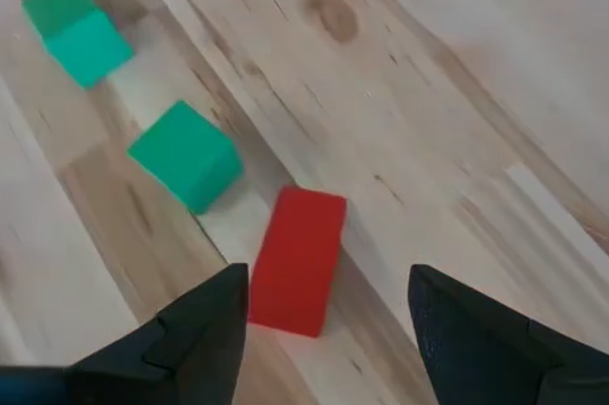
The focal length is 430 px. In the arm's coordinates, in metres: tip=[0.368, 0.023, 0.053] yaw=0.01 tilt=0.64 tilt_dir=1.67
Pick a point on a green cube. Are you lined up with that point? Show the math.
Green cube: pixel (186, 155)
Spot straight below the gripper: (334, 305)
Gap right in the image ≈ -0.055 m
Gap up in the image ≈ 0.055 m
Image right, in the arm's axes = (cos(yaw), sin(yaw)) = (cos(0.01), sin(0.01)) = (1.000, 0.010)
Image up, in the arm's axes = (-sin(yaw), cos(yaw)) = (-0.010, 1.000)
Move = gap right × image right + gap up × image up = -0.055 × (1.000, 0.010) + 0.055 × (-0.010, 1.000) = (-0.056, 0.054) m
New position = tip + move = (0.368, 0.023) + (-0.056, 0.054) = (0.312, 0.077) m
Length of the move = √((-0.056)² + 0.054²) = 0.078 m
Lined up (within 0.02 m)? 0.078 ≥ 0.02, so no
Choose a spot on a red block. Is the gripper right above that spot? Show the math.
Red block: pixel (297, 261)
Spot straight below the gripper: (334, 305)
Gap right in the image ≈ -0.014 m
Gap up in the image ≈ 0.015 m
Image right, in the arm's axes = (cos(yaw), sin(yaw)) = (cos(0.01), sin(0.01)) = (1.000, 0.010)
Image up, in the arm's axes = (-sin(yaw), cos(yaw)) = (-0.010, 1.000)
Move = gap right × image right + gap up × image up = -0.014 × (1.000, 0.010) + 0.015 × (-0.010, 1.000) = (-0.014, 0.015) m
New position = tip + move = (0.368, 0.023) + (-0.014, 0.015) = (0.354, 0.038) m
Length of the move = √((-0.014)² + 0.015²) = 0.021 m
Lined up (within 0.02 m)? 0.021 ≥ 0.02, so no
